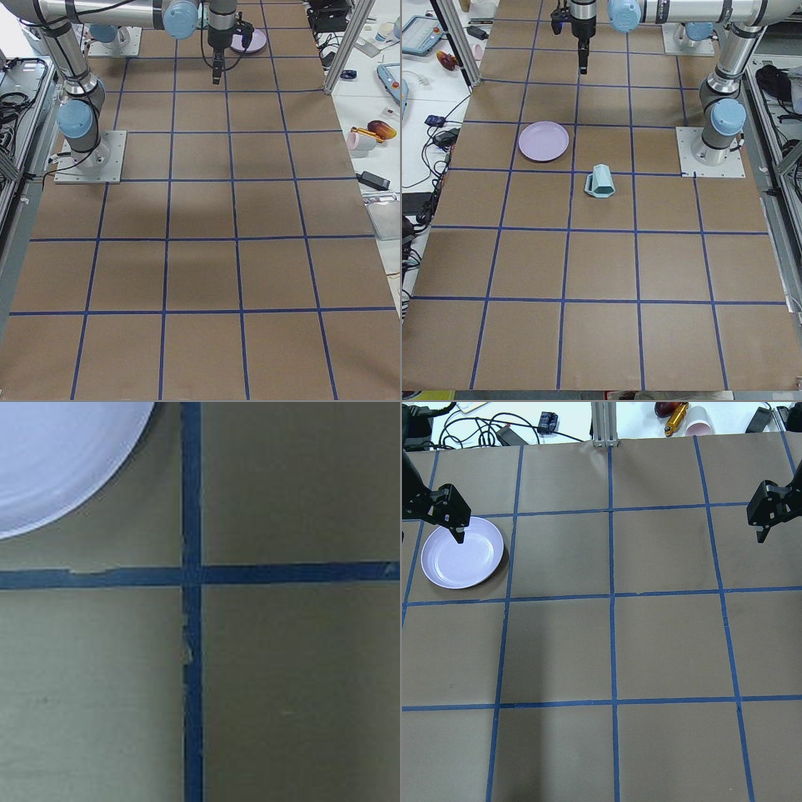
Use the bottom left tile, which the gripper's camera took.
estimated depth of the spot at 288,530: 18.0 in
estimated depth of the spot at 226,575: 18.0 in
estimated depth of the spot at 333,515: 18.0 in
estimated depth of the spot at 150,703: 18.1 in
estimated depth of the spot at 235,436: 17.7 in
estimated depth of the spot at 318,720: 18.4 in
